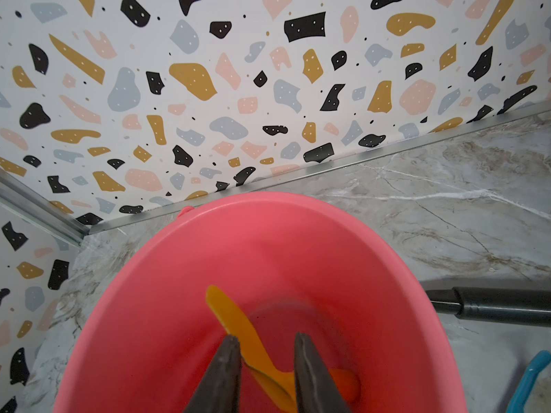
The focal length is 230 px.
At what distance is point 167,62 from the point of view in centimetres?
30.4

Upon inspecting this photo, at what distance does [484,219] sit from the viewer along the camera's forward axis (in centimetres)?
31.5

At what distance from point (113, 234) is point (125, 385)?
1.179 feet

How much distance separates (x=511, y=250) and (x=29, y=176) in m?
0.718

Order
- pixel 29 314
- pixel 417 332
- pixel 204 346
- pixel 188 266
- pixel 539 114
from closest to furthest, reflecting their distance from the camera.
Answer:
pixel 417 332, pixel 188 266, pixel 204 346, pixel 29 314, pixel 539 114

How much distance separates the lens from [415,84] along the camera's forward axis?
1.235 ft

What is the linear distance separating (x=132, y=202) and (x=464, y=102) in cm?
63.7

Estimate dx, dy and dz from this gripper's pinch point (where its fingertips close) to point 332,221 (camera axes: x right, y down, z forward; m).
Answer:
(0.040, -0.044, 0.062)

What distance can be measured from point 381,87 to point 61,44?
42.8 centimetres

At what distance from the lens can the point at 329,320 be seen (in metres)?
0.257

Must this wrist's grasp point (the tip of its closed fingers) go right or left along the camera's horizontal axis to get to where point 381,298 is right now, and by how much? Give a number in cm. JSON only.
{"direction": "right", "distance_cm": 6.8}

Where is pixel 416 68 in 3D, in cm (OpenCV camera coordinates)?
(21.0, -19.2, 35.9)

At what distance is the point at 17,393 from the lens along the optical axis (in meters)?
0.336

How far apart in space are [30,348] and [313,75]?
2.016 ft

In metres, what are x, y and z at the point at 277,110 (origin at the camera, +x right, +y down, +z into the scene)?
(0.002, -0.142, 0.373)

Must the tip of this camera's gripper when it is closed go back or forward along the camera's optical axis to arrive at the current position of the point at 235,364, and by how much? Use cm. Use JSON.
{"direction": "back", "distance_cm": 1.8}

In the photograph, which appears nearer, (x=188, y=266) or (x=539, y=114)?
(x=188, y=266)

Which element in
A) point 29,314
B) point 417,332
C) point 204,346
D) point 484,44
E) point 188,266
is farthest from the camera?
point 29,314

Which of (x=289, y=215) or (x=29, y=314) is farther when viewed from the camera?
(x=29, y=314)

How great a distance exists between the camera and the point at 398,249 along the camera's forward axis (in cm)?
31.3

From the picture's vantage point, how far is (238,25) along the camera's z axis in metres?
0.290

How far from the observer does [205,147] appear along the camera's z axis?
1.309 ft

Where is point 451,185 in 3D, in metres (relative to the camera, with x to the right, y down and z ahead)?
(0.261, -0.029, 0.354)

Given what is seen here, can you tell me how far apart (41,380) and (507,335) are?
1.909 feet

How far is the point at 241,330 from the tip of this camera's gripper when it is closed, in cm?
7.8

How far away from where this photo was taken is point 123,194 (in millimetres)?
445

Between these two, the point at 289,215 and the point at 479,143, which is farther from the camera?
the point at 479,143
